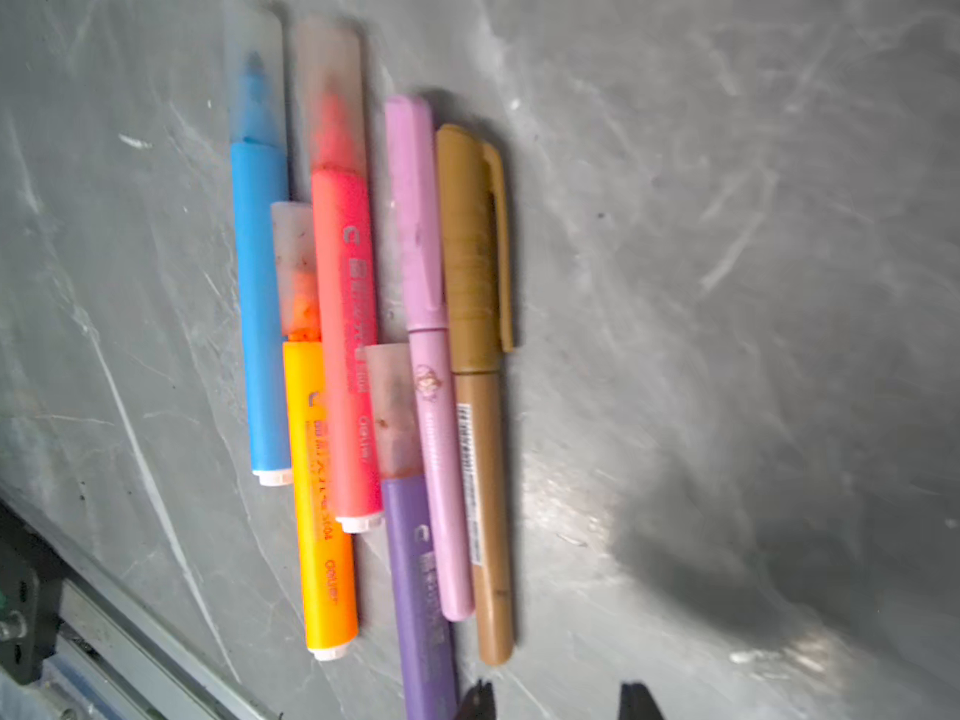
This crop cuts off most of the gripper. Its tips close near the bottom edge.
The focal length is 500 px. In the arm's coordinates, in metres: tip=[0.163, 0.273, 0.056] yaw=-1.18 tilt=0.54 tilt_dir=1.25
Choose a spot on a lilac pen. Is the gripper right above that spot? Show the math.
Lilac pen: pixel (410, 115)
Spot straight below the gripper: (613, 602)
Gap right in the image: about -0.049 m
Gap up in the image: about 0.118 m
Image right, in the arm's axes = (cos(yaw), sin(yaw)) = (cos(-1.18), sin(-1.18)) = (0.381, -0.925)
Image up, in the arm's axes = (-sin(yaw), cos(yaw)) = (0.925, 0.381)
Move = gap right * image right + gap up * image up = -0.049 * (0.381, -0.925) + 0.118 * (0.925, 0.381) = (0.090, 0.090) m
New position = tip + move = (0.163, 0.273) + (0.090, 0.090) = (0.253, 0.363) m
Length of the move = sqrt(0.090^2 + 0.090^2) = 0.127 m
Lined up (within 0.02 m)? 0.127 >= 0.02, so no
